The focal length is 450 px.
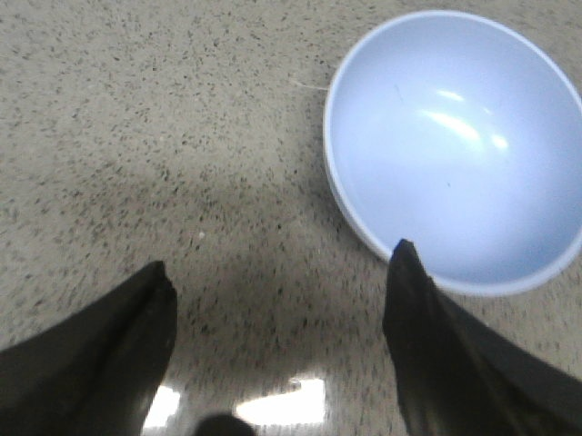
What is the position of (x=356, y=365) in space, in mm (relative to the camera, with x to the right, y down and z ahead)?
(33, 84, 228)

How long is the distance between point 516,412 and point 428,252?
0.177 m

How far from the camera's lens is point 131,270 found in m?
0.221

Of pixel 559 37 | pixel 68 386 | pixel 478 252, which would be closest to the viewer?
pixel 68 386

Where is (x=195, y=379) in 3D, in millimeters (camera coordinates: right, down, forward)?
(-45, 85, 214)

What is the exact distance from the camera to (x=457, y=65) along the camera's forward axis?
0.244 m

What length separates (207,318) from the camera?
22.2cm

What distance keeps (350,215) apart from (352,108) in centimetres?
6.7

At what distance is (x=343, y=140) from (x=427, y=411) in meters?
0.157

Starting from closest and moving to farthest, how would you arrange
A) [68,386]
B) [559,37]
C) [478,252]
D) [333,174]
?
[68,386] < [333,174] < [478,252] < [559,37]

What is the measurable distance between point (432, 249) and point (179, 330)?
13.7 centimetres

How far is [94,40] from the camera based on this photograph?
24.9 cm

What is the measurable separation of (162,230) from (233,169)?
0.160ft

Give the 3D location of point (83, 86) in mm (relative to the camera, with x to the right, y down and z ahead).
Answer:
(-111, -60, 241)

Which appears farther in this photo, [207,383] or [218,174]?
[218,174]

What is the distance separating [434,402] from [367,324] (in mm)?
150

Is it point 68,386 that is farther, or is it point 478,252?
point 478,252

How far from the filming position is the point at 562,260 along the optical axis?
0.199 m

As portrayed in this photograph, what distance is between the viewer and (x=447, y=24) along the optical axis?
22.6 cm

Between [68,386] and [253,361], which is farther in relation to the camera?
[253,361]

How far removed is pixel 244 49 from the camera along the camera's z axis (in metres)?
0.262

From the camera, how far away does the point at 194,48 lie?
257 mm

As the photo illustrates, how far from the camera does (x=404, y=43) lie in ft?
0.747
